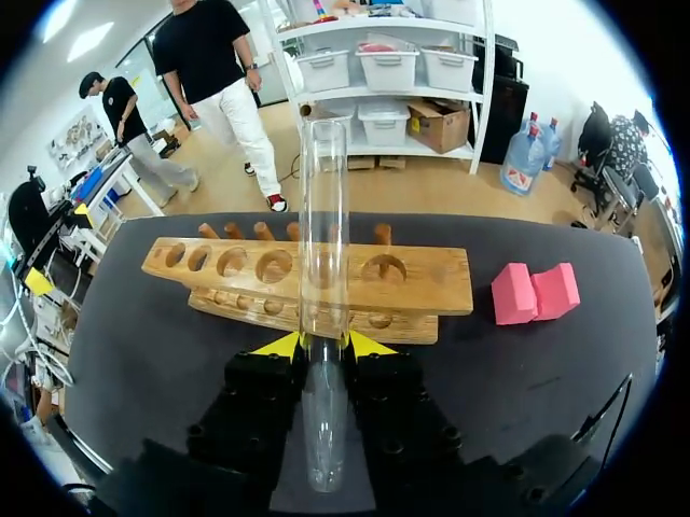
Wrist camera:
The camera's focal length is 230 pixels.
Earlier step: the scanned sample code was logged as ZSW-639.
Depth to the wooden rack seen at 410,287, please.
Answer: about 10.2 cm
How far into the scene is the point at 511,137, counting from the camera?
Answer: about 107.3 cm
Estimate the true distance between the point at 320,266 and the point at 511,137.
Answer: about 179.1 cm
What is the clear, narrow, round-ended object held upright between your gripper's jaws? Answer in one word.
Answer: Tube
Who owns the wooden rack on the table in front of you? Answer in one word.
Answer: Unknown
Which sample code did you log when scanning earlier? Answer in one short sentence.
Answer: The sample code I logged was ZSW-639.
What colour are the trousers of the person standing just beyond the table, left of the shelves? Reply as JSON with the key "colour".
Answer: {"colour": "white"}
